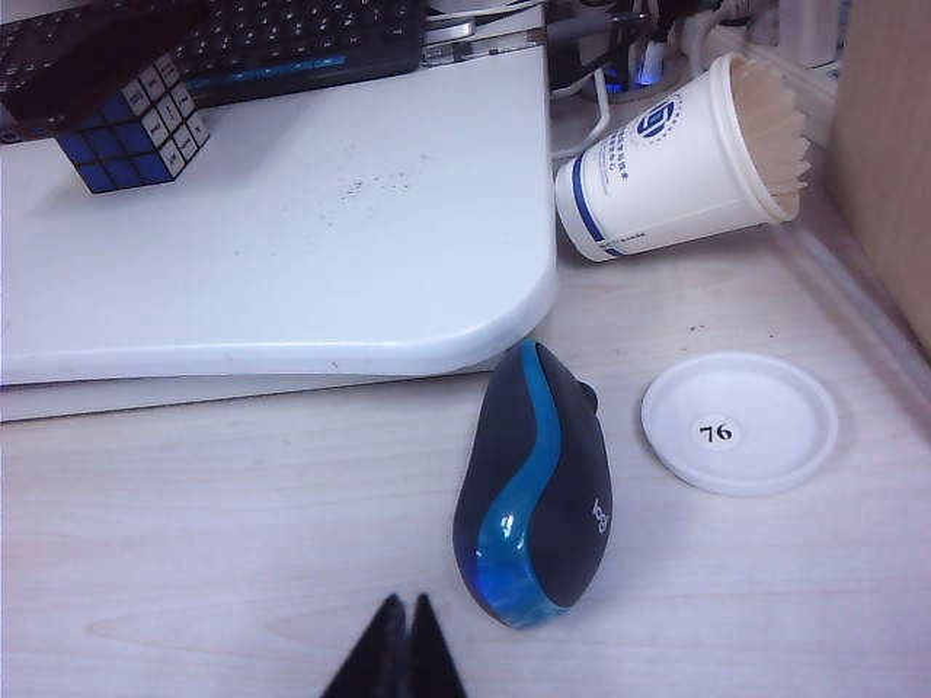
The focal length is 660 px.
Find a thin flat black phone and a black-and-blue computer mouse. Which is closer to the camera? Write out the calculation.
Thin flat black phone: at (86, 60), depth ≈ 36.5 cm
Black-and-blue computer mouse: at (536, 502), depth ≈ 19.5 cm
Depths: 19.5 < 36.5
Closer to the camera: black-and-blue computer mouse
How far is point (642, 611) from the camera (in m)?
0.214
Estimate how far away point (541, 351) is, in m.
0.241
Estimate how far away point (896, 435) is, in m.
0.243
